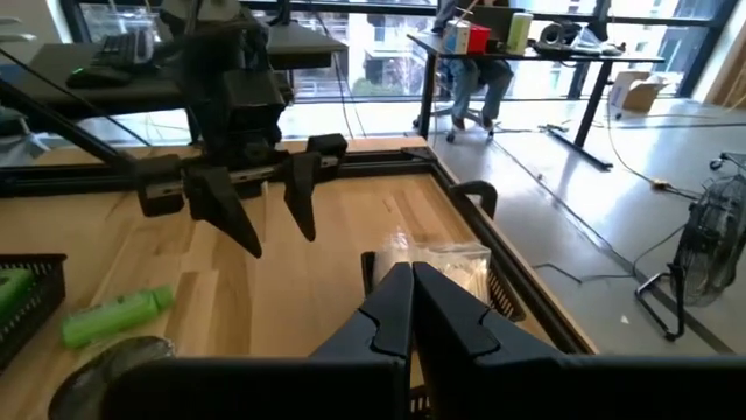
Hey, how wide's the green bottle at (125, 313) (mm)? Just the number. 30
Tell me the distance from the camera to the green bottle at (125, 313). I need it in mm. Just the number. 386
